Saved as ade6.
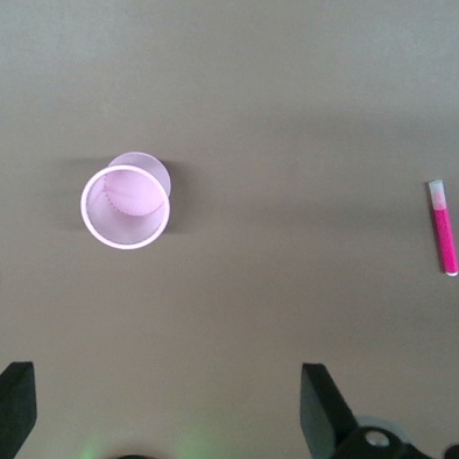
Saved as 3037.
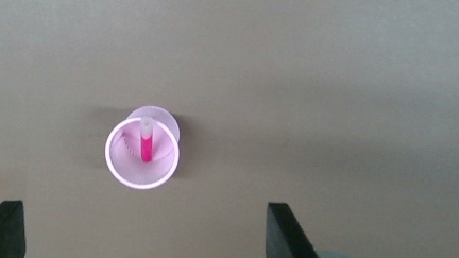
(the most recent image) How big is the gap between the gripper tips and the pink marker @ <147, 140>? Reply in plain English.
The Euclidean distance from the gripper fingertips to the pink marker @ <147, 140> is 372 mm.

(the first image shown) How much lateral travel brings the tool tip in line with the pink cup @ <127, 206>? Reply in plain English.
The side-to-side move that centers the gripper on the pink cup @ <127, 206> is 76 mm to the left.

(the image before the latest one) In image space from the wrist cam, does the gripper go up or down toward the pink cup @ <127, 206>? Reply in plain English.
To face the pink cup @ <127, 206> head-on, the arm should shift in its camera frame up.

